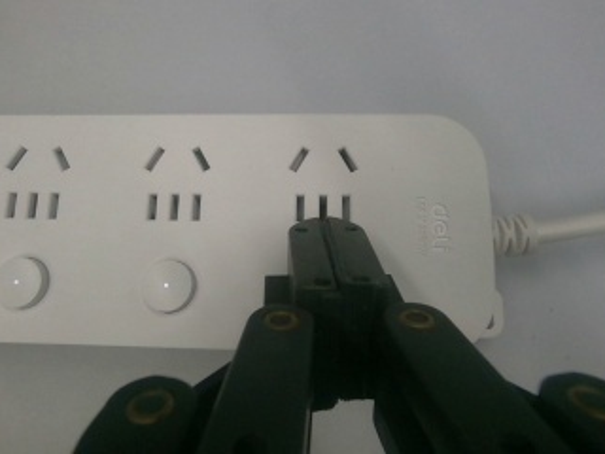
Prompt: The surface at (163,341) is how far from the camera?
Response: 10.8 cm

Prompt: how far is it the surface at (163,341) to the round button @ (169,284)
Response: 1.5 cm

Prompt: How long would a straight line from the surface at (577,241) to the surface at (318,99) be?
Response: 10.3 cm

